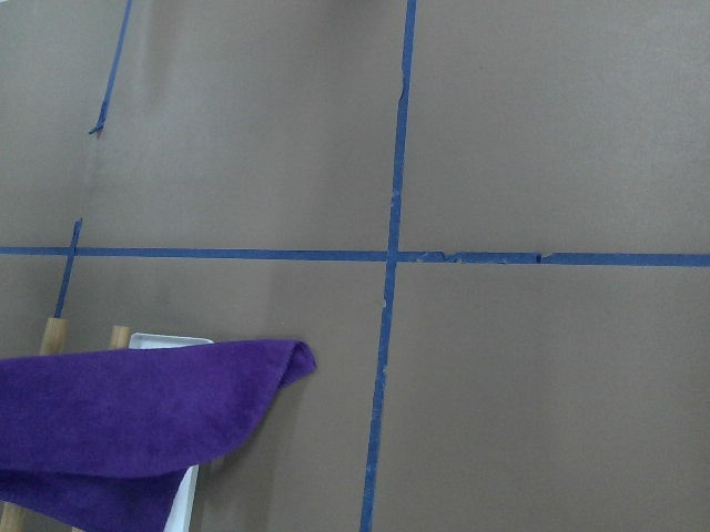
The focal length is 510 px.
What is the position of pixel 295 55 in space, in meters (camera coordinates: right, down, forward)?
(-0.068, -0.234, 0.576)

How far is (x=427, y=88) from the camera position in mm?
509

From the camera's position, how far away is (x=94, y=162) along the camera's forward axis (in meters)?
0.65

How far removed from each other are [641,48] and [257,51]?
398 mm

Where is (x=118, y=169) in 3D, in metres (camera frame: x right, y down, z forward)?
(-0.292, -0.117, 0.629)

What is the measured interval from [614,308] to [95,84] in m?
0.67

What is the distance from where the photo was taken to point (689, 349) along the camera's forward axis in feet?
1.25

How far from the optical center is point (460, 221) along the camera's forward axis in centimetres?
46.4

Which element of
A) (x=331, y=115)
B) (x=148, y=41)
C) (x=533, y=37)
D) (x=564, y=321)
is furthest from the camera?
(x=148, y=41)

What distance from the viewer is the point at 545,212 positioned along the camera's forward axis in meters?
0.44

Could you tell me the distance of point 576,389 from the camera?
39.9 centimetres

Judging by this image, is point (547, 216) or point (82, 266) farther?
point (82, 266)

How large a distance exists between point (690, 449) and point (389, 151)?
1.145 feet

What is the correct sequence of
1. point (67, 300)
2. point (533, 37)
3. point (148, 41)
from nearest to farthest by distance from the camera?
point (533, 37), point (67, 300), point (148, 41)

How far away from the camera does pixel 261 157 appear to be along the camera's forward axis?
559mm

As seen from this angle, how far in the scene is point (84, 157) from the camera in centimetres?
65.5

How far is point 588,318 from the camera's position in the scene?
40.8 cm

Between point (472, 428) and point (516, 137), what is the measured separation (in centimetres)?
25.8

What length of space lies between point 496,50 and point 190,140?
351 mm

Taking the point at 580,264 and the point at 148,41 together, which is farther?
the point at 148,41

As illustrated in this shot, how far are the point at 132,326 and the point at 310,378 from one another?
22.4 cm

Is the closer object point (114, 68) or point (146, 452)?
point (146, 452)

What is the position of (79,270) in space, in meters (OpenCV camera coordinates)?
(-0.330, 0.008, 0.611)
